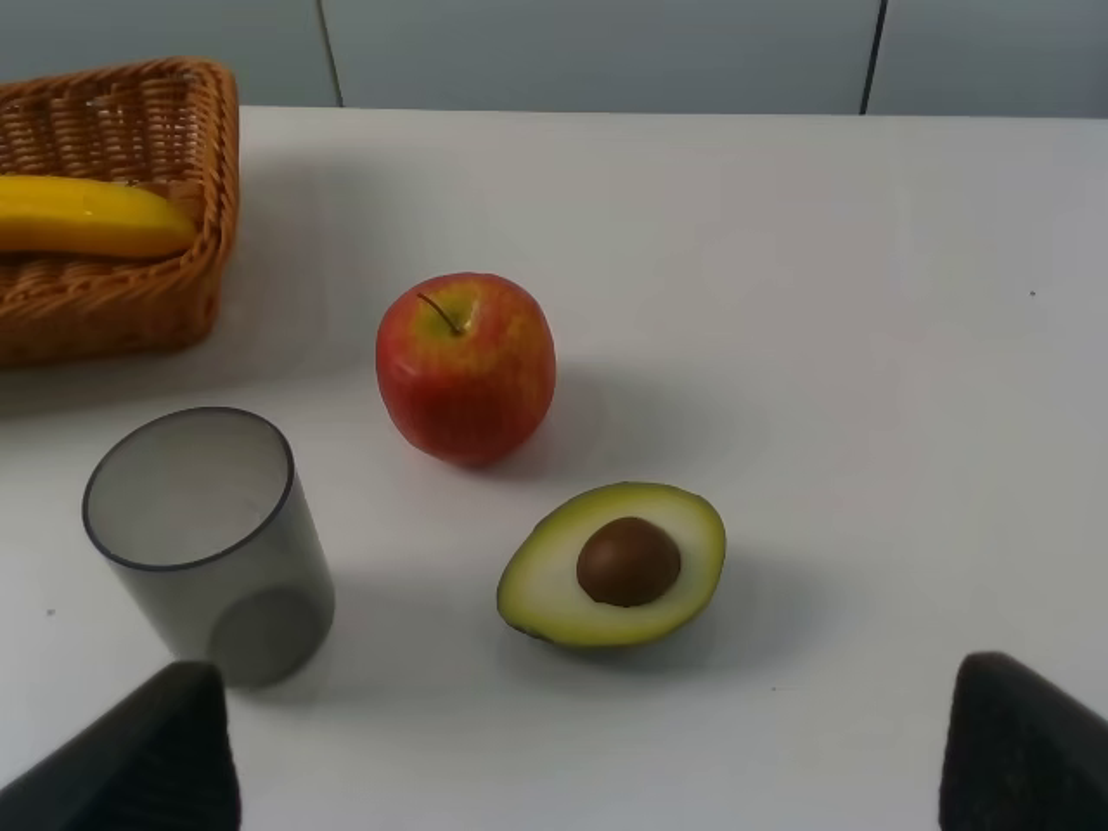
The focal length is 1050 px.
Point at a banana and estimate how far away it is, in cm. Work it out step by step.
Position in the image: (87, 220)
Edges: (95, 255), (98, 183)
Size in the image = sqrt((98 - 95)**2 + (255 - 183)**2) = 72 px
Physical size ~ 3.8 cm
Distance = focal length * physical size / size in the image = 1050 * 3.8 / 72 = 55.4 cm
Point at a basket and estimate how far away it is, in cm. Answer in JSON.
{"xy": [165, 298], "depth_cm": 50.5}
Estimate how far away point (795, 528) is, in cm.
46.0
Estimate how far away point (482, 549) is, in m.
0.46
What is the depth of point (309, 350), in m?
0.55
